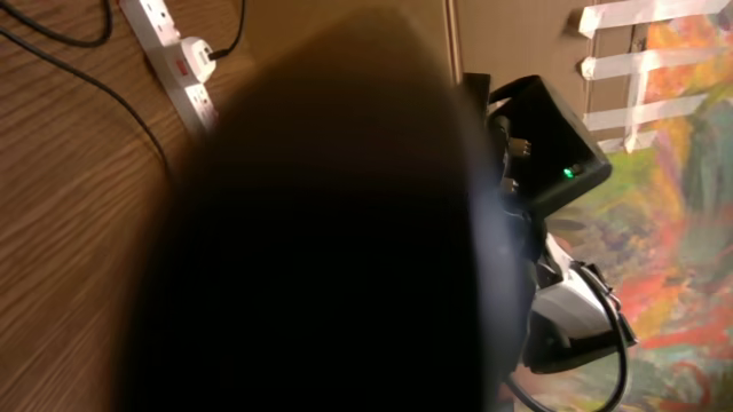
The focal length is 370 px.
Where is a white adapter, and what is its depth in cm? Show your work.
Location: (184, 68)
Opposite edges: (156, 71), (206, 44)
Size in the image = √((206 − 156)² + (71 − 44)²) = 57 px
True size ≈ 6.6 cm
Distance from the camera = focal length × true size / size in the image = 370 × 6.6 / 57 = 42.8 cm
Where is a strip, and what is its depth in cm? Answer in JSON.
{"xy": [672, 108], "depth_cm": 94.1}
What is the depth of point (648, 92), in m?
0.911
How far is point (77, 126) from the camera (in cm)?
31.2
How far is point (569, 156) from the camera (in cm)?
17.8
